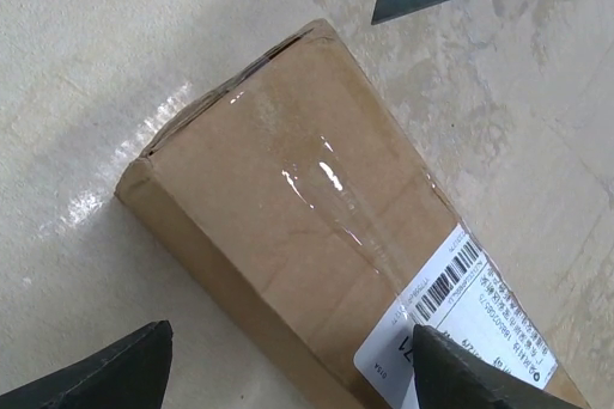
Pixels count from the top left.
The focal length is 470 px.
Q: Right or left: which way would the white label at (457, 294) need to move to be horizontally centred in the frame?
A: left
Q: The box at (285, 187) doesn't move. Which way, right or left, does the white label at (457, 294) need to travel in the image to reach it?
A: left
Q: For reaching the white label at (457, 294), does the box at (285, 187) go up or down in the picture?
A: down
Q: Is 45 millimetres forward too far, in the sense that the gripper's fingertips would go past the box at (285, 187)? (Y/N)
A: Y
